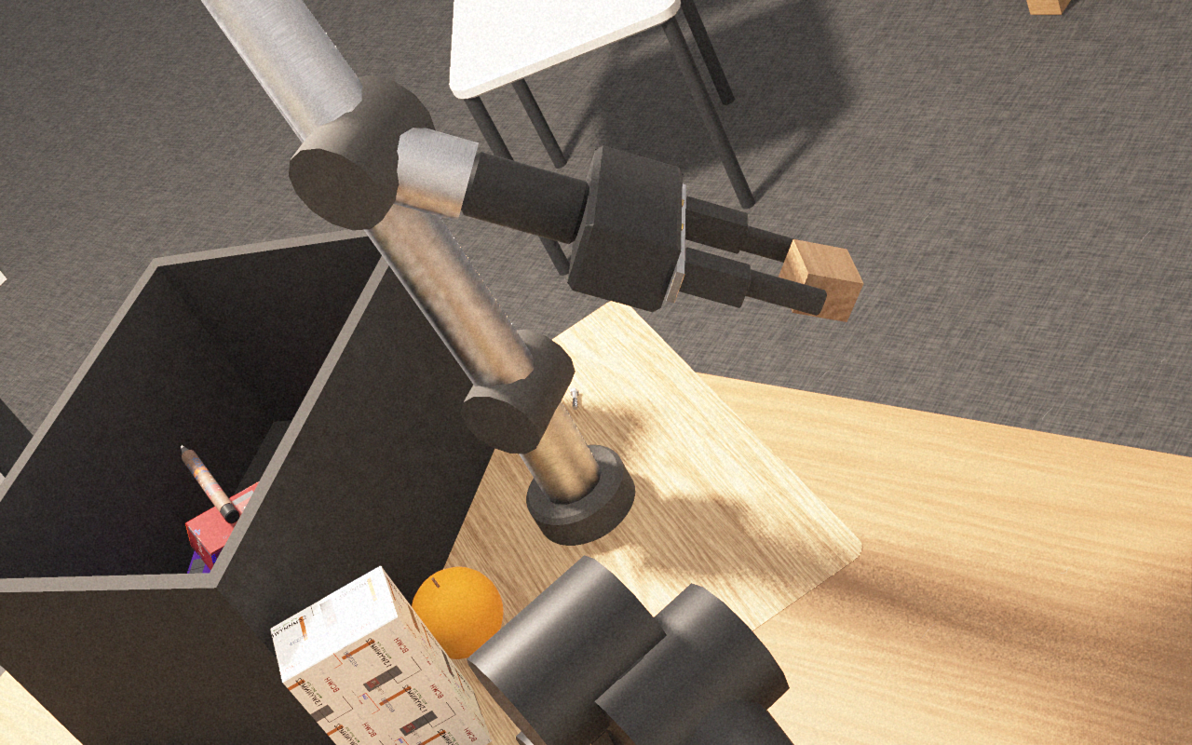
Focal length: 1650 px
closest to lens, the marker at pixel (209, 486) or the block at pixel (824, 276):
The block
depth reading for the box at pixel (375, 670):
1.2 m
camera range to the surface at (312, 120):
1.0 m
shallower of the surface at (309, 312) and the surface at (436, 257):
The surface at (436, 257)
est. distance the marker at pixel (209, 486) to the box at pixel (375, 670):
0.4 m
